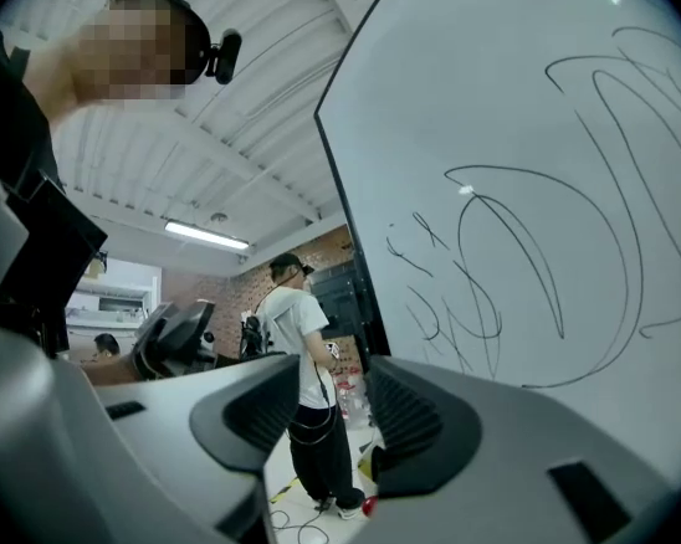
- Could you work out the distance between the spot at column 374, row 237 and the spot at column 484, row 188 in meters? Leave out the unit.
= 0.166
- Report the point-to-point distance between the spot at column 216, row 355 and the spot at column 201, row 214. Give it in meters. Leave out the unit.
= 2.862
- the depth at the spot at column 216, row 355 in meters? Leave out the unit.
= 0.197
- Which is the closer of the two, the spot at column 223, row 203 or the spot at column 210, row 290?
= spot at column 223, row 203
- How far does the spot at column 272, row 102 lie from the point of view of this shot in meters? Leave out the unit.
= 1.190
- Give me the range from the camera to the spot at column 484, row 188. Give it in meters. Leave out the unit.
= 0.141
- From the camera, how far is the spot at column 201, row 214 in meters? Leave out the unit.
= 2.210
